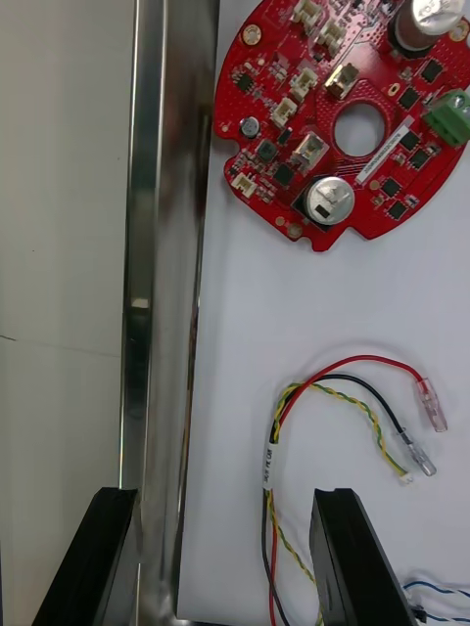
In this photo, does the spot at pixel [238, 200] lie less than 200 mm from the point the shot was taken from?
yes

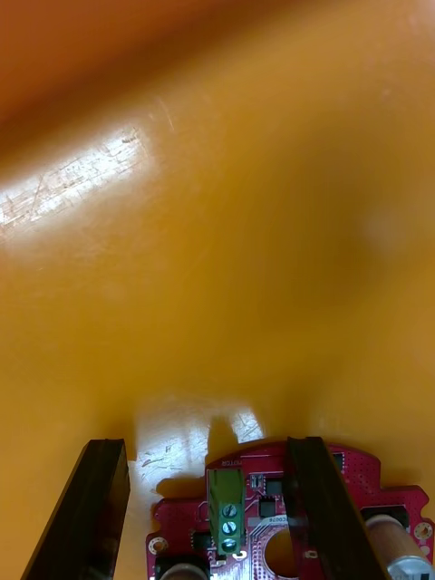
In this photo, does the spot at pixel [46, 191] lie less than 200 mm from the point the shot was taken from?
yes

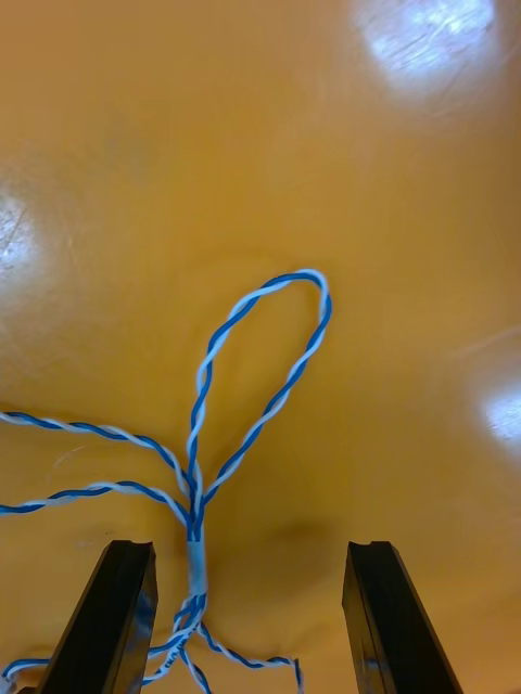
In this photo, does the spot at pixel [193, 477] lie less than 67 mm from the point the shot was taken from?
no

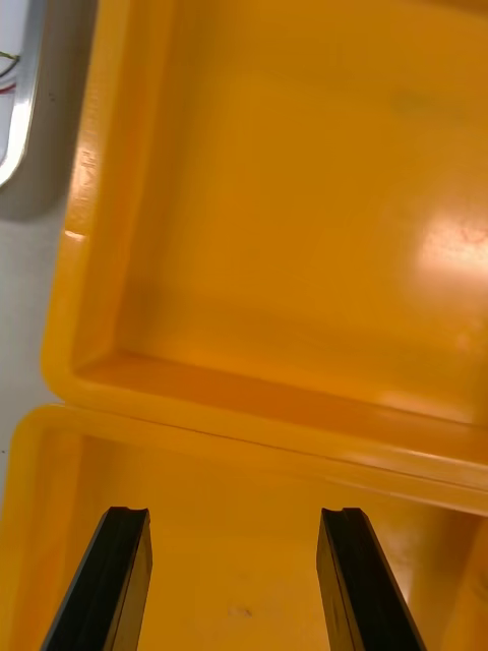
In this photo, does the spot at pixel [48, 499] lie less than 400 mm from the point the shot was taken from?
yes

